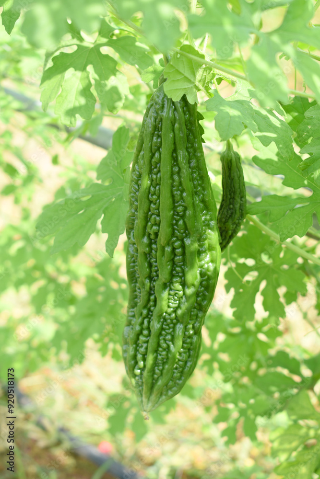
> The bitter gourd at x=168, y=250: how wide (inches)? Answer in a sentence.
From the image, the width of the bitter gourd at x=168, y=250 is estimated at 2.6in.
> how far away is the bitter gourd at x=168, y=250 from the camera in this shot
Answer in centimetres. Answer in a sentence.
From the viewpoint of this photo, the bitter gourd at x=168, y=250 is 45.3cm away.
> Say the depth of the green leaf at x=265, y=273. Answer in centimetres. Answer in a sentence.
Along the camera's viewing axis, the green leaf at x=265, y=273 is 59.0cm out.
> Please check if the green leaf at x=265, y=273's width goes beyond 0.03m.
yes
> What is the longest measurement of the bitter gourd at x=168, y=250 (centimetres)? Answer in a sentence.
The estimate for the length of the bitter gourd at x=168, y=250 is 23.1cm.
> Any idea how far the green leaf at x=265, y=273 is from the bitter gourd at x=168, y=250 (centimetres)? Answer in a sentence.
The Euclidean distance from the green leaf at x=265, y=273 to the bitter gourd at x=168, y=250 measures 16.6cm.
